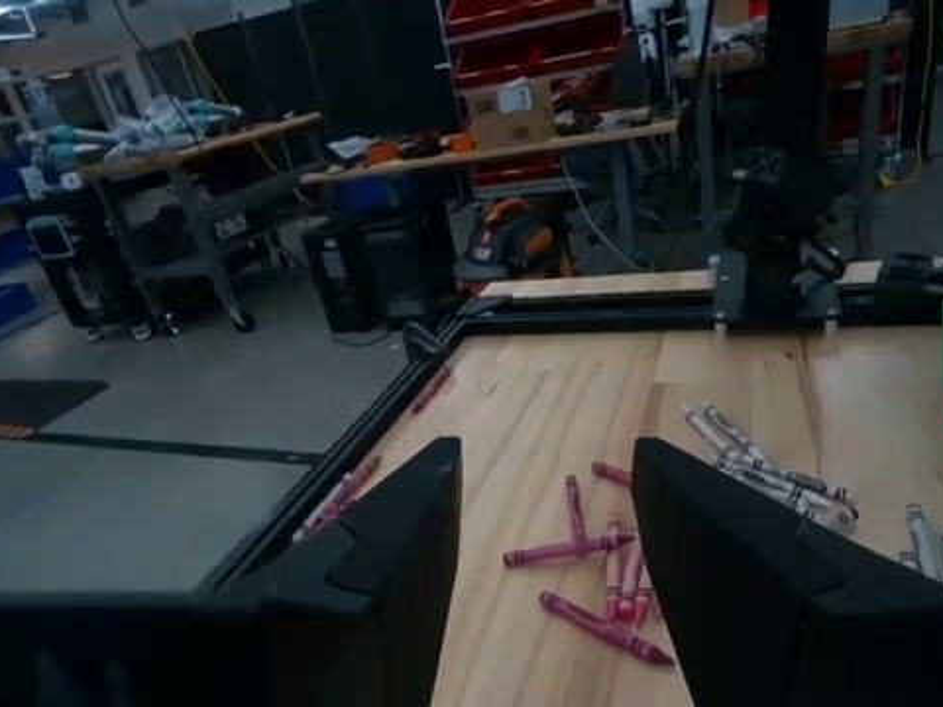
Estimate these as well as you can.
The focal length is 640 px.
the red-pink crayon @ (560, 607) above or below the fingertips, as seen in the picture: Below
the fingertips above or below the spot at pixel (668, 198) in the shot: Below
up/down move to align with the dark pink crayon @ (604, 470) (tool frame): Down: 8.0 inches
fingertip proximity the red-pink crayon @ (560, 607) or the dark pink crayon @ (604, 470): The red-pink crayon
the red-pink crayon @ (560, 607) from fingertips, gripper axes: Right: 1.0 inches, down: 8.9 inches, forward: 8.8 inches
